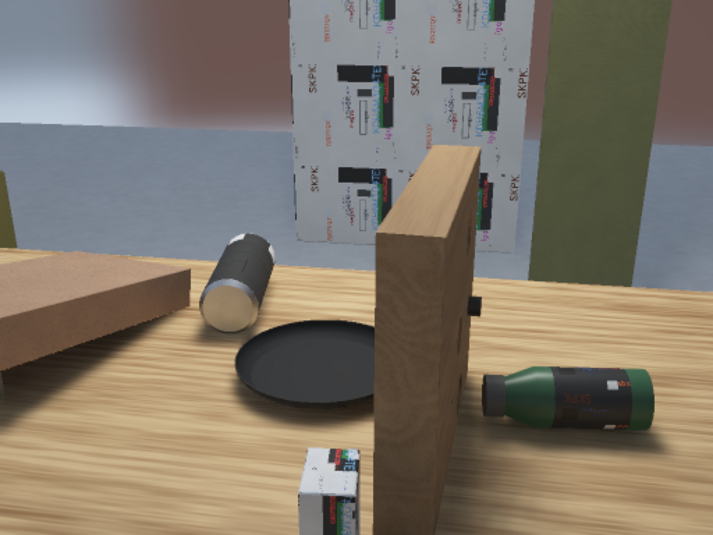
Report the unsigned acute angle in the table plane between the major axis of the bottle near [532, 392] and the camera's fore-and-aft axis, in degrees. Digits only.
87
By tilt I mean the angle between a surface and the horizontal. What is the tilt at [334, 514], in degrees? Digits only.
90
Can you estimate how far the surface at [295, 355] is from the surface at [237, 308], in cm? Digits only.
7.4
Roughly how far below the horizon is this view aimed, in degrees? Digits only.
21
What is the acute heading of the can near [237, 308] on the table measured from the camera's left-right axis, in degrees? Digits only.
89
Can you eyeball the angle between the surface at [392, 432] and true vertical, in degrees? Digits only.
0
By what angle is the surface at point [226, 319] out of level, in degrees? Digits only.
90
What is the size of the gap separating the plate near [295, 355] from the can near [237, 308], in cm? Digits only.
2.5
